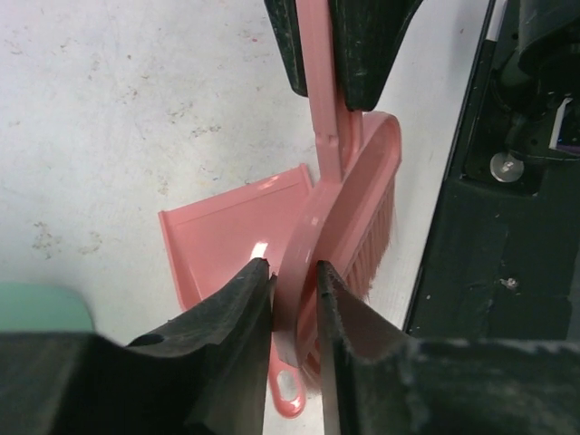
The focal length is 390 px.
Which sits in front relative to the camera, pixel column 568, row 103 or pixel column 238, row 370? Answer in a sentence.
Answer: Between pixel column 568, row 103 and pixel column 238, row 370, the one more in the foreground is pixel column 238, row 370.
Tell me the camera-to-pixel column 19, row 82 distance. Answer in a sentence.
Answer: Measured from the camera, pixel column 19, row 82 is 416 millimeters away.
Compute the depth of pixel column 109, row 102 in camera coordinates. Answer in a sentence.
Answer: Pixel column 109, row 102 has a depth from the camera of 404 millimeters.
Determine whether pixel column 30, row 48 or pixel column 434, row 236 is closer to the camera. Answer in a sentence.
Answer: Between pixel column 30, row 48 and pixel column 434, row 236, the one that comes first in depth is pixel column 434, row 236.
